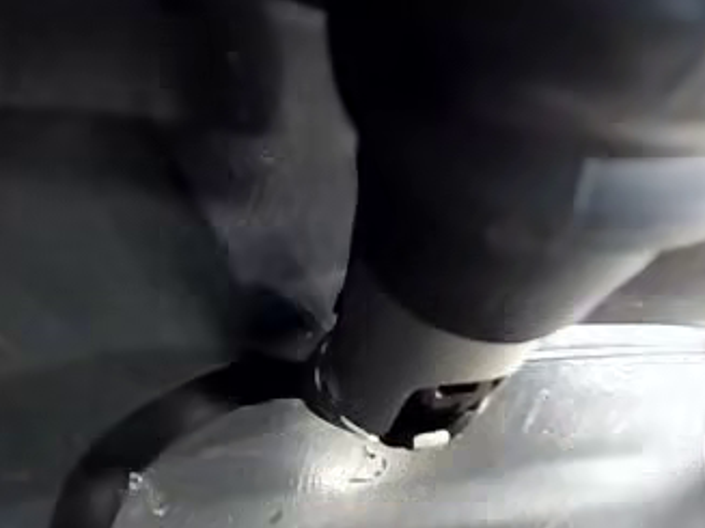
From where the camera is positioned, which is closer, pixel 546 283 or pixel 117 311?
pixel 546 283

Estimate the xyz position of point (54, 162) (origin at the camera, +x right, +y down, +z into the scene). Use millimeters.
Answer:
(-45, -15, 96)

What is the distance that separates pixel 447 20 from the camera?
69mm

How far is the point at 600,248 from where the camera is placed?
7.0 cm

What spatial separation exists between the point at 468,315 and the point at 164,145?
0.054 meters

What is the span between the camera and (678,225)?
72mm

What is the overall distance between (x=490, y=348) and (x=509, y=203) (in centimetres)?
2.5

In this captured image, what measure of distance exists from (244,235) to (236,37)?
3.1 cm

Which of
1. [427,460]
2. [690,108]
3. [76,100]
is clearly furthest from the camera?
[427,460]

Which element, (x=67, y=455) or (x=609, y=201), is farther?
(x=67, y=455)

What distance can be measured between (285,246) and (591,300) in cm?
5.1

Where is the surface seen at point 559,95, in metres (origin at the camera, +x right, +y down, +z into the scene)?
(0.021, -0.017, 0.068)

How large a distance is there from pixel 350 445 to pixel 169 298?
0.153 ft

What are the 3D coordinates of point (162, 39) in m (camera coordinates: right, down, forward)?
(-0.028, -0.034, 0.097)

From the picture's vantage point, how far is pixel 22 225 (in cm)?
9.7

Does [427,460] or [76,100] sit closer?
[76,100]

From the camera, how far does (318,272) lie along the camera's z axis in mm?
113

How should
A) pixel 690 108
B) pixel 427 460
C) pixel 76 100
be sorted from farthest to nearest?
pixel 427 460
pixel 76 100
pixel 690 108

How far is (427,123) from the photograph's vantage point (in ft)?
0.225

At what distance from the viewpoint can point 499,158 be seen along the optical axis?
2.66 inches

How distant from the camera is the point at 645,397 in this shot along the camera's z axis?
176 millimetres

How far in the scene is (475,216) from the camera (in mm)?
70
